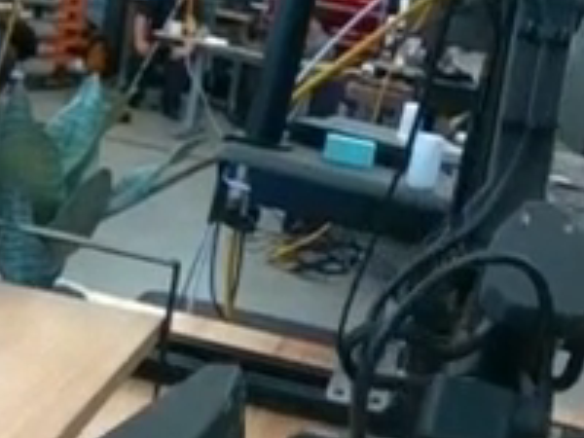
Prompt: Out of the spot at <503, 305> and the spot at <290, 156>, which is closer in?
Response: the spot at <503, 305>

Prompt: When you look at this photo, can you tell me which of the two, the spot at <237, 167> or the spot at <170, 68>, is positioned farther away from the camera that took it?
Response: the spot at <170, 68>

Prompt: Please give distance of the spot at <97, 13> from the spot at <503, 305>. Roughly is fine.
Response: about 450 centimetres

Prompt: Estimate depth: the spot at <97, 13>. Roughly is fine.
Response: about 468 centimetres

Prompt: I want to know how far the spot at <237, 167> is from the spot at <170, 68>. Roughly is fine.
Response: about 360 centimetres

